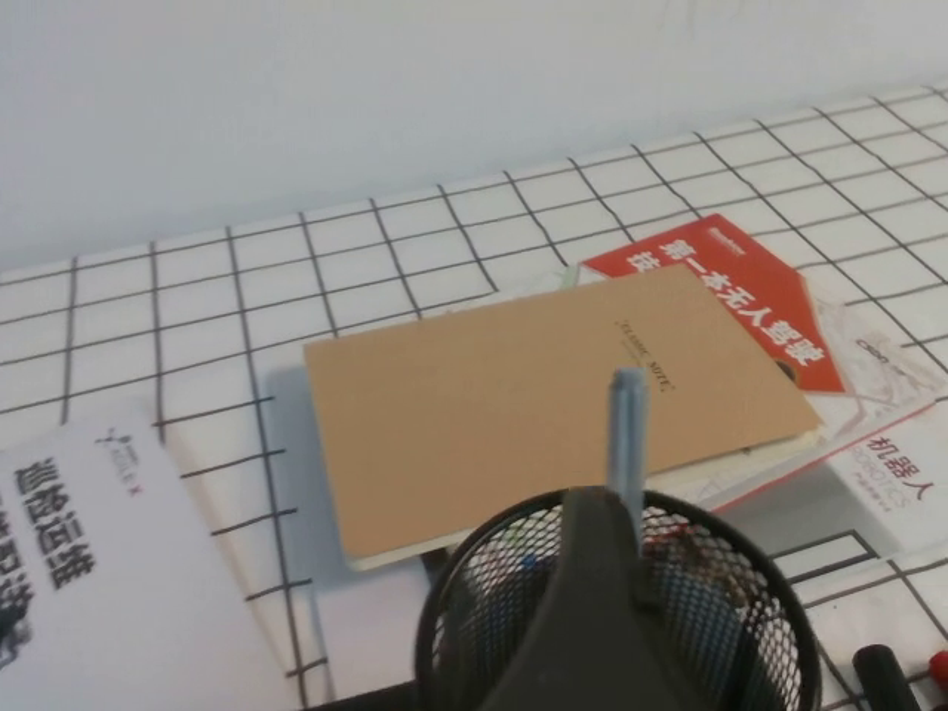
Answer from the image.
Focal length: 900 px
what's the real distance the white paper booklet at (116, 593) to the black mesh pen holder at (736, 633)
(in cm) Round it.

About 27 centimetres.

